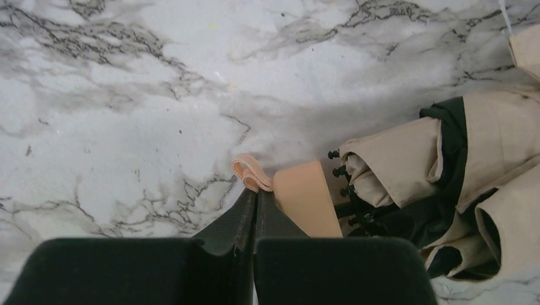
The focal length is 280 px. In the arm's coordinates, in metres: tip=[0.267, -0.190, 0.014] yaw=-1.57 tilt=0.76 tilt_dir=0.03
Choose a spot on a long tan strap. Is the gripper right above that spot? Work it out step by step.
Long tan strap: at (248, 171)
Spot straight below the gripper: (259, 188)
Gap right in the image ≈ -0.005 m
Gap up in the image ≈ 0.012 m
Image right, in the arm's axes = (cos(yaw), sin(yaw)) = (cos(-1.57), sin(-1.57)) = (0.001, -1.000)
Image up, in the arm's axes = (-sin(yaw), cos(yaw)) = (1.000, 0.001)
Move = gap right * image right + gap up * image up = -0.005 * (0.001, -1.000) + 0.012 * (1.000, 0.001) = (0.012, 0.005) m
New position = tip + move = (0.267, -0.190) + (0.012, 0.005) = (0.279, -0.185) m
Length of the move = sqrt(0.012^2 + 0.005^2) = 0.013 m
Lined up (within 0.02 m)? 0.013 < 0.02, so yes
